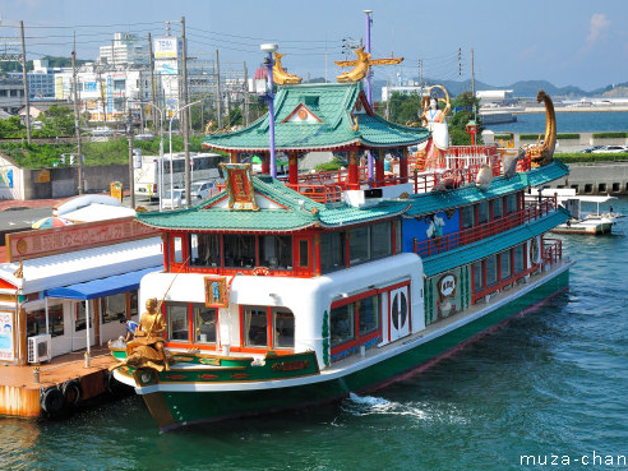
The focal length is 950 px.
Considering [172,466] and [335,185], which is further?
[335,185]

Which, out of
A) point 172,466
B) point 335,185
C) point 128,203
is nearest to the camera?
point 172,466

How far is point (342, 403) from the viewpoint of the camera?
27298 millimetres

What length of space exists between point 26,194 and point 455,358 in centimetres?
4759

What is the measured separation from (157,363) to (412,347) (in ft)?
29.4

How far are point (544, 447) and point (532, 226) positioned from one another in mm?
16606

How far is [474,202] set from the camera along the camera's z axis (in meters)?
34.7

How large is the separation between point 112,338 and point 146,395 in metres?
7.17

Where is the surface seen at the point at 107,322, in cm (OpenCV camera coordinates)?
(-676, 285, 3100)

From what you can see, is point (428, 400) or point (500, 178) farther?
point (500, 178)

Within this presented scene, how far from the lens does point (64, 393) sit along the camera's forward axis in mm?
26447

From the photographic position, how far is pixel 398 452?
2485cm

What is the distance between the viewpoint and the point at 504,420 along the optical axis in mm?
27234

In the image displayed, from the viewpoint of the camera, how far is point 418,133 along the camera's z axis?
108 feet

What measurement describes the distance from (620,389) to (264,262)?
11952 mm

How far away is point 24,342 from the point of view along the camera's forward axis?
2826cm

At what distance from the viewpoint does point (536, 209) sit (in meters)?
42.5

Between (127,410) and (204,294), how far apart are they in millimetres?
4488

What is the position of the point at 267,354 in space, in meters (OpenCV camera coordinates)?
(-1.23, 3.12, 24.98)

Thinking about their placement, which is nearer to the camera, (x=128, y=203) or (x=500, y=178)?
(x=500, y=178)

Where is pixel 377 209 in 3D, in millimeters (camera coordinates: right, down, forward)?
(1893, -765, 28546)

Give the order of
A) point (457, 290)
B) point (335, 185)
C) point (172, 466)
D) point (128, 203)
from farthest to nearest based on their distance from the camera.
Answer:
point (128, 203)
point (457, 290)
point (335, 185)
point (172, 466)

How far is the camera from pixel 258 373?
2467 centimetres
